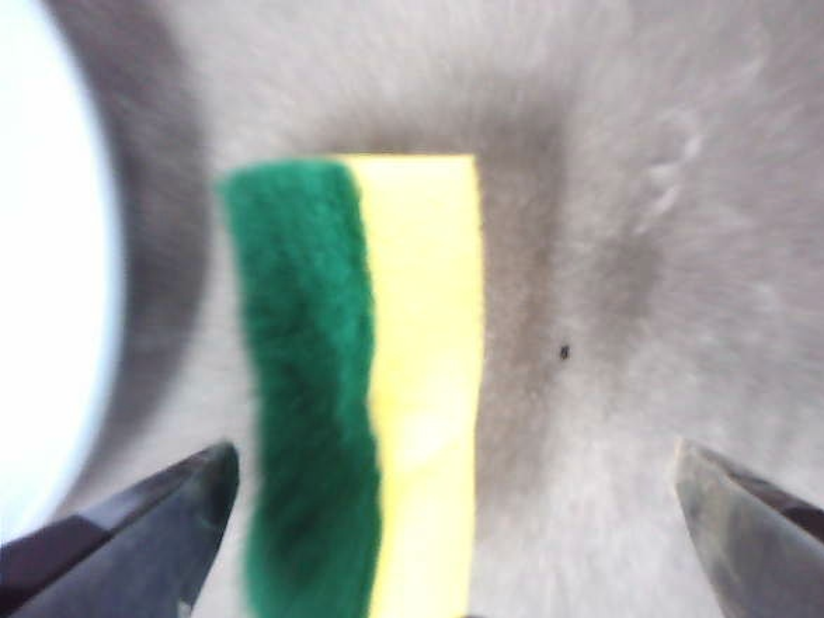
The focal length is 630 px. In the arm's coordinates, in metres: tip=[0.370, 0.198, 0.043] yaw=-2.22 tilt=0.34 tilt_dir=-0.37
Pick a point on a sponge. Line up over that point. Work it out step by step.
Sponge: pixel (367, 465)
Going straight down, the gripper lands at: (464, 446)
Gap right in the image ~ -0.021 m
Gap up in the image ~ -0.005 m
Image right, in the arm's axes = (cos(yaw), sin(yaw)) = (cos(-2.22), sin(-2.22)) = (-0.605, -0.797)
Image up, in the arm's axes = (-sin(yaw), cos(yaw)) = (0.797, -0.605)
Move = gap right * image right + gap up * image up = -0.021 * (-0.605, -0.797) + (-0.005) * (0.797, -0.605) = (0.009, 0.020) m
New position = tip + move = (0.370, 0.198) + (0.009, 0.020) = (0.379, 0.218) m
Distance to move = sqrt(0.009**2 + 0.020**2) = 0.022 m
Already lined up (within 0.02 m)? 0.022 >= 0.02, so no
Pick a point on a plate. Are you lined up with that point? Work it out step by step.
Plate: pixel (35, 281)
Going straight down, the gripper lands at: (464, 446)
Gap right in the image ~ -0.115 m
Gap up in the image ~ 0.037 m
Image right, in the arm's axes = (cos(yaw), sin(yaw)) = (cos(-2.22), sin(-2.22)) = (-0.605, -0.797)
Image up, in the arm's axes = (-sin(yaw), cos(yaw)) = (0.797, -0.605)
Move = gap right * image right + gap up * image up = -0.115 * (-0.605, -0.797) + 0.037 * (0.797, -0.605) = (0.099, 0.069) m
New position = tip + move = (0.370, 0.198) + (0.099, 0.069) = (0.469, 0.267) m
Distance to move = sqrt(0.099**2 + 0.069**2) = 0.121 m
Lined up (within 0.02 m)? 0.121 >= 0.02, so no
